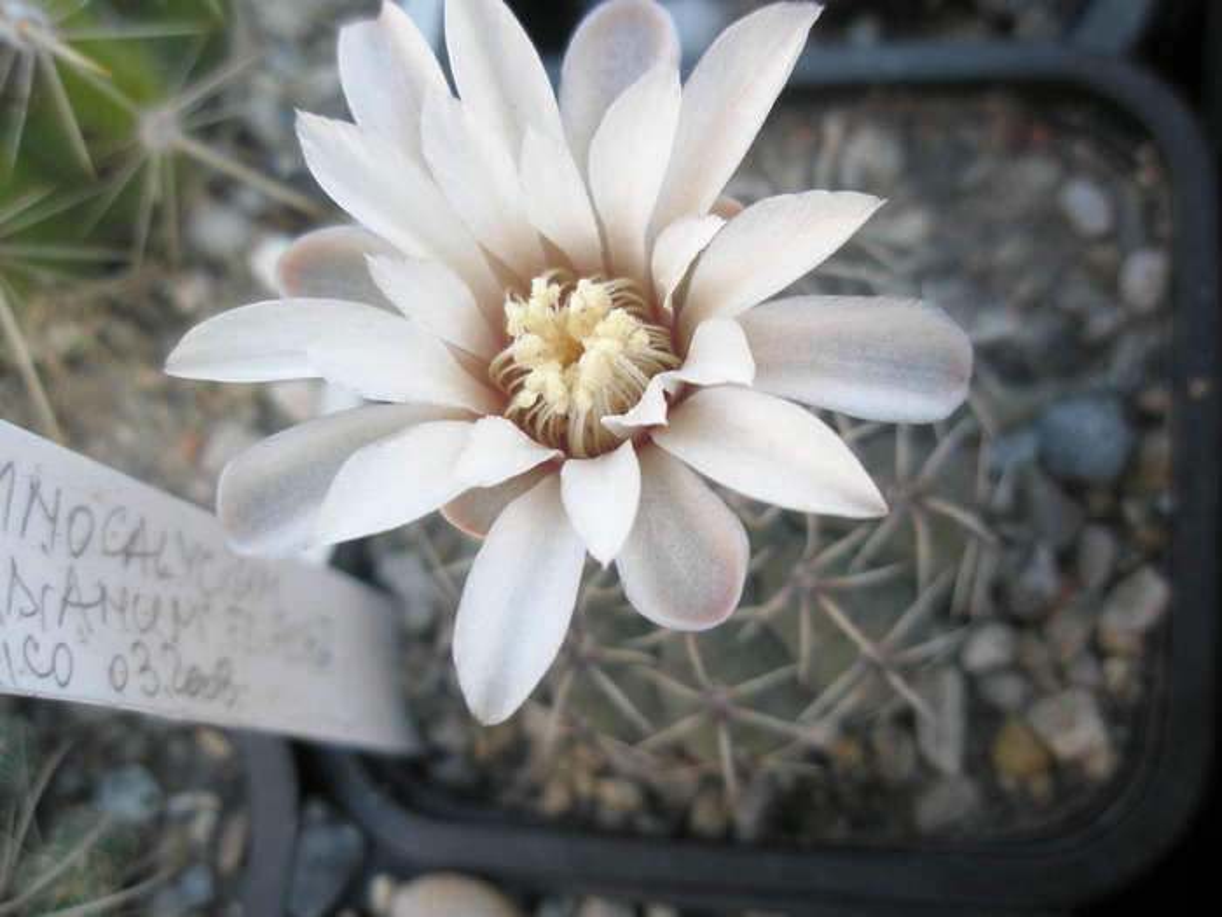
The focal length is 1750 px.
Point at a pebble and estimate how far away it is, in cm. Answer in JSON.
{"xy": [943, 720], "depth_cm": 15.8}
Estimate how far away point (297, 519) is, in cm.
11.2
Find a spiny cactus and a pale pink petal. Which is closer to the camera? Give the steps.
Spiny cactus: pixel (765, 655), depth ~ 13.4 cm
Pale pink petal: pixel (330, 351), depth ~ 10.6 cm
Depths: 10.6 < 13.4
Closer to the camera: pale pink petal
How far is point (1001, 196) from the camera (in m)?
0.181
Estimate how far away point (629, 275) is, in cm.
11.9
